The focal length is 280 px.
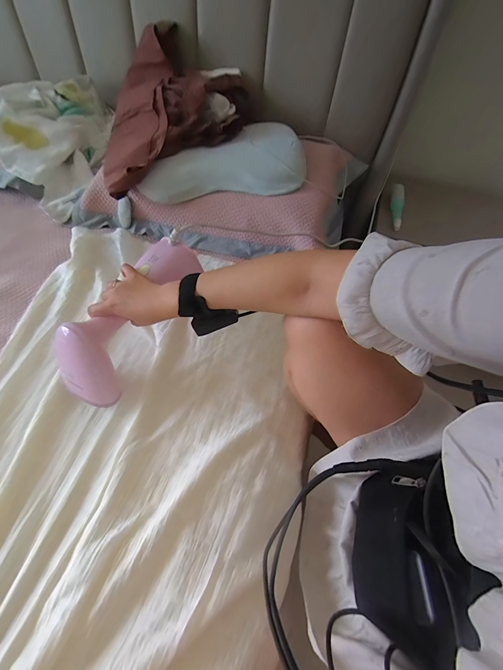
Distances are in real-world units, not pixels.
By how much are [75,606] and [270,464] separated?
0.277m

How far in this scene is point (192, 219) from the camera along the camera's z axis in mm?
677

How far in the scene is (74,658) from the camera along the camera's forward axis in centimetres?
30.2

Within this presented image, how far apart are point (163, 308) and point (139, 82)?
65.5 cm

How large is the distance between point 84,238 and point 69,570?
2.004 feet

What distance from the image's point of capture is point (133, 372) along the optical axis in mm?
502

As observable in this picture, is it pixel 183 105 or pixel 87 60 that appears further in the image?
pixel 87 60

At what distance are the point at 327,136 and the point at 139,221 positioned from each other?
500 millimetres

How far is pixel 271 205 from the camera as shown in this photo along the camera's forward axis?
623 millimetres

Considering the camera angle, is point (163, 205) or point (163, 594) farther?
point (163, 205)

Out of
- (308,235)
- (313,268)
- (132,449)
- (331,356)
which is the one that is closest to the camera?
(313,268)

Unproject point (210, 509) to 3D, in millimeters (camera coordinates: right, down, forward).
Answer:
(-58, 246, 399)

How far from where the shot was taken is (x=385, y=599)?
0.304m

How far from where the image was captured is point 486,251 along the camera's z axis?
0.197 metres

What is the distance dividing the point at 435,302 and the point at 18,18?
4.102 feet

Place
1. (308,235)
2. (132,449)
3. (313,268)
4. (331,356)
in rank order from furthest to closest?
(308,235)
(132,449)
(331,356)
(313,268)

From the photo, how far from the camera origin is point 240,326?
1.842 ft

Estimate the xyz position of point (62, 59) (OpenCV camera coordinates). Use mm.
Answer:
(-529, -773, 795)

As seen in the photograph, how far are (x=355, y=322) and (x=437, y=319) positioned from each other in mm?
67

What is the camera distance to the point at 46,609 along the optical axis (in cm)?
32.6

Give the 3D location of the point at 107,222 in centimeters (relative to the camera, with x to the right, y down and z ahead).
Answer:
(-36.1, -28.2, 71.0)

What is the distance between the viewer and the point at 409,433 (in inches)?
14.34

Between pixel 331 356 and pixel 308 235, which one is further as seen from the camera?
pixel 308 235
